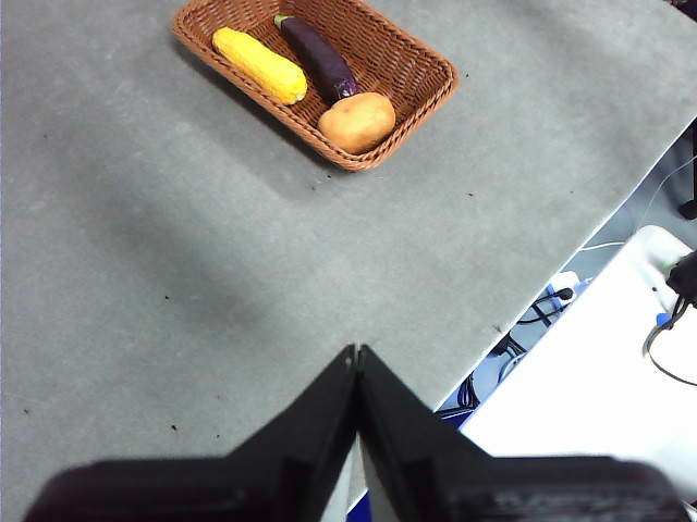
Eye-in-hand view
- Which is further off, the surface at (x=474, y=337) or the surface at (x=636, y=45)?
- I think the surface at (x=636, y=45).
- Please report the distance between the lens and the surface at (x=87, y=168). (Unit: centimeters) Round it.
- Depth: 53 cm.
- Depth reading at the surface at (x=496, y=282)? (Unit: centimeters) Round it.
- The depth is 52 cm.
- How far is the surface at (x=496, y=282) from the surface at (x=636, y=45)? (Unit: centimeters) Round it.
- Around 47 cm.
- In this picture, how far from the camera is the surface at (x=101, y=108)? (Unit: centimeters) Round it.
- I'd say 56 cm.
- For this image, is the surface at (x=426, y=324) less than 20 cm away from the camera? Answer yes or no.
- No.
